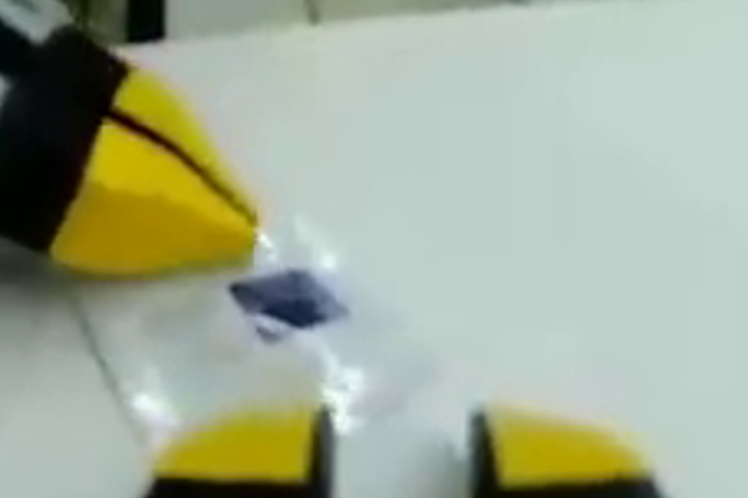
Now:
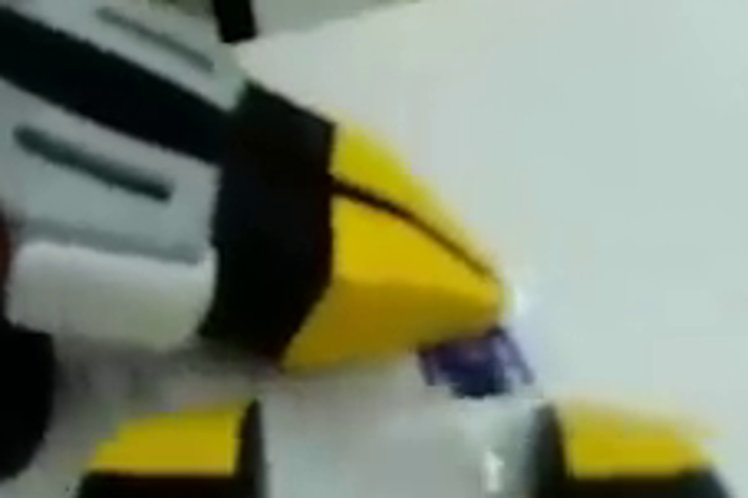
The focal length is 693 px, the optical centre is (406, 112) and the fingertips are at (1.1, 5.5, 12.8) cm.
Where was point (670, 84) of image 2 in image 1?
[543, 111]
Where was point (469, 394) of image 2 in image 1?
[284, 326]
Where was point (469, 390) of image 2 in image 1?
[284, 323]
